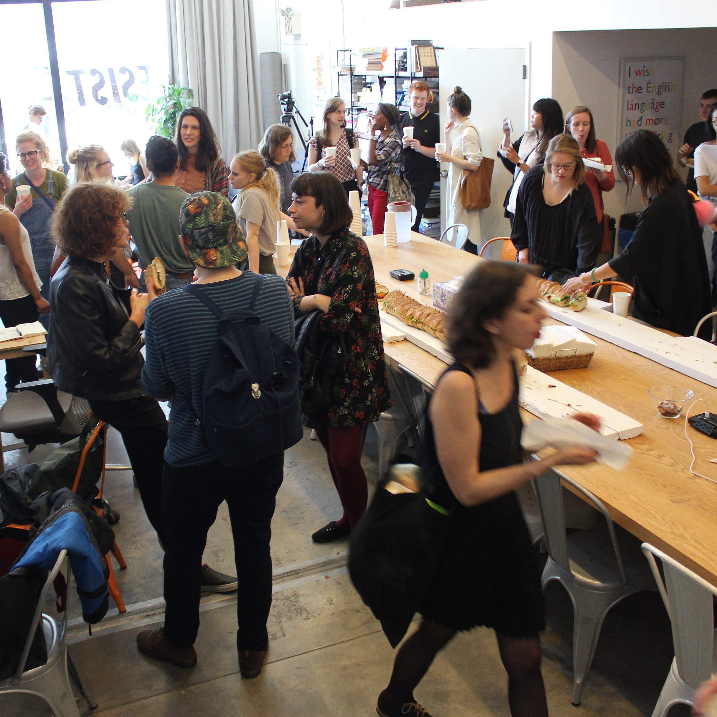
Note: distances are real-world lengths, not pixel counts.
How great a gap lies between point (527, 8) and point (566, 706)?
18.0 feet

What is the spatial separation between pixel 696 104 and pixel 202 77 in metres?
6.14

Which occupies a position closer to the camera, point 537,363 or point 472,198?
point 537,363

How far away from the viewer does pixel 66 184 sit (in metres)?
4.71

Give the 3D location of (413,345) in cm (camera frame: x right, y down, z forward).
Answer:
(25, -6, 328)

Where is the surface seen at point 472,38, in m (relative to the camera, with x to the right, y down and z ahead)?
(1.05, -2.95, 6.65)

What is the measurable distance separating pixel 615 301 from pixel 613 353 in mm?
466

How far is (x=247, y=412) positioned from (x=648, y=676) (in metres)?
1.52

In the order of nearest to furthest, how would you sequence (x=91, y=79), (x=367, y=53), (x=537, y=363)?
(x=537, y=363) < (x=367, y=53) < (x=91, y=79)

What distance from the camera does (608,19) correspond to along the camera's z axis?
5.16 metres

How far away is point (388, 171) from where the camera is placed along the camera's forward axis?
6.39m

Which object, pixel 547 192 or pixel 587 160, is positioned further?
pixel 587 160

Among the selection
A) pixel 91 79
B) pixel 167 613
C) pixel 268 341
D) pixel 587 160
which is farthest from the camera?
pixel 91 79

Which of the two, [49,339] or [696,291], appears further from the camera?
[696,291]

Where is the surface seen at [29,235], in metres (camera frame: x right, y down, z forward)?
(-2.01, -0.75, 4.41)

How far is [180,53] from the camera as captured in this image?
9.39 m

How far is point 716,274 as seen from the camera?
15.1 ft

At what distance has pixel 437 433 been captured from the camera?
153cm

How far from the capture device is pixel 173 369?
1.90m

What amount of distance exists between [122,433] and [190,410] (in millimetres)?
621

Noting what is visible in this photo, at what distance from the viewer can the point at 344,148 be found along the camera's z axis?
627cm

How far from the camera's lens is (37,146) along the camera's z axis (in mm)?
4562

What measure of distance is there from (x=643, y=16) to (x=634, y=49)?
1.28 meters
